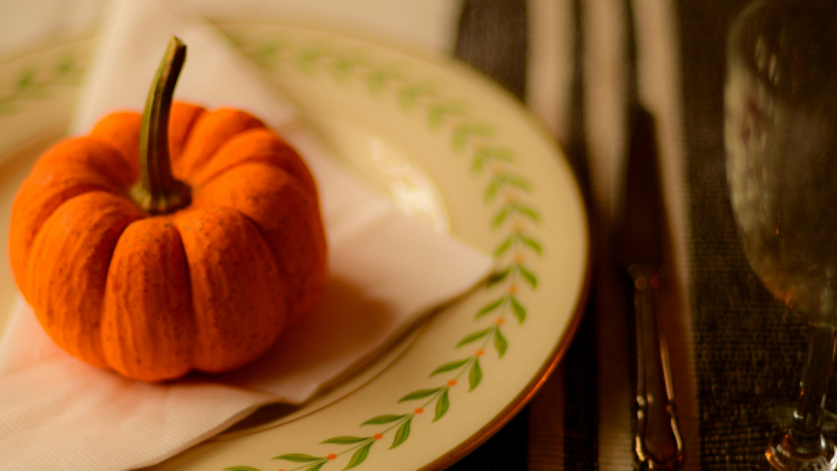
### The wine glass stem at (814,389) to the orange pumpkin at (168,238), how far? Use inches.
6.6 inches

### The orange pumpkin is how far from the camera? Use inches.
11.4 inches

### What's the spatial distance between the pumpkin stem at (156,140) and the spot at (138,253)? Use inches.
1.3 inches

### Which is the more distant of the spot at (686,341) and the spot at (394,84)?
the spot at (394,84)

### Estimate the real-world distance between the spot at (394,84) and the spot at (106,93). Use inches.
4.0 inches

### Depth reading at the pumpkin stem at (156,140)? Use inches.
11.7 inches

